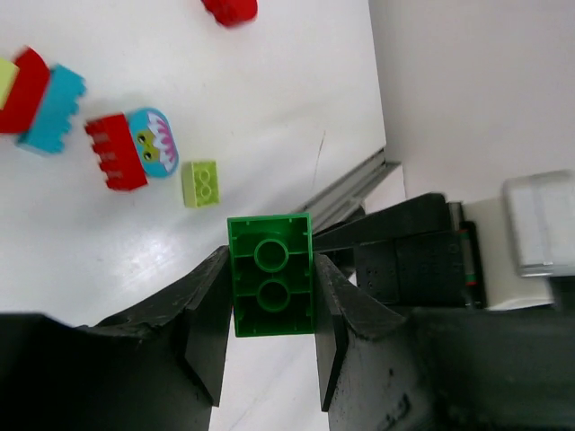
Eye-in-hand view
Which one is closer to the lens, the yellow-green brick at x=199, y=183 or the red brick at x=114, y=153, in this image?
red brick
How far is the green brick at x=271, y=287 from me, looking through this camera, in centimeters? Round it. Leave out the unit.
14
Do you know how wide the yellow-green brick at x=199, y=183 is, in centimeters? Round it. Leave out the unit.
4
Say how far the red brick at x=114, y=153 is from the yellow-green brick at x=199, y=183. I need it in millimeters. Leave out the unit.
96
